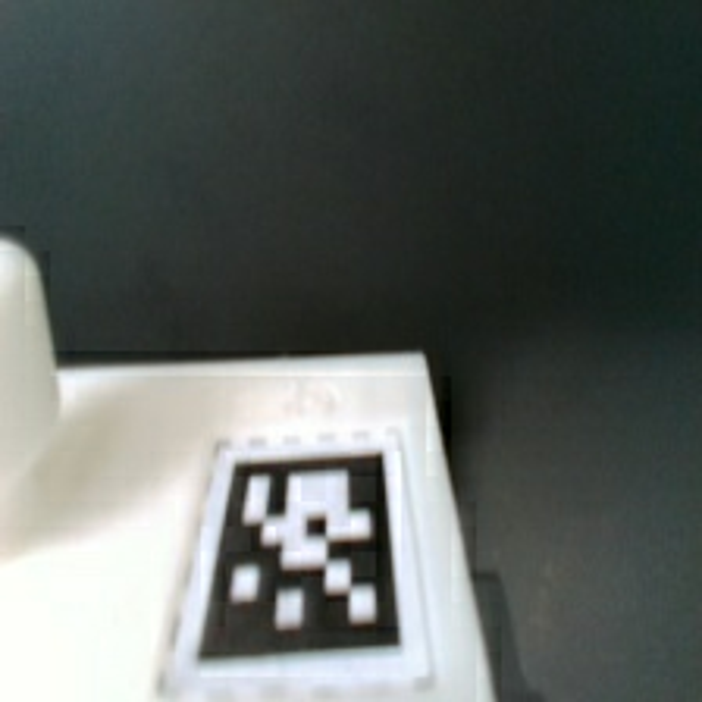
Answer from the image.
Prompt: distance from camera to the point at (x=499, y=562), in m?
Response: Roughly 0.100 m.

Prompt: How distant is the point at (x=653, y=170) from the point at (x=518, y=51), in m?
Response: Roughly 0.026 m.

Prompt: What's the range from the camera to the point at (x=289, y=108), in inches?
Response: Roughly 3.5 in.

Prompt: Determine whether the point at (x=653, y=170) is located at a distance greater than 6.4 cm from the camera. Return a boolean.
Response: True

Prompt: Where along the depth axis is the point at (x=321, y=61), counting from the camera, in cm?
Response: Roughly 8.6 cm.

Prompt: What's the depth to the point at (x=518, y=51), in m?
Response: Roughly 0.084 m.

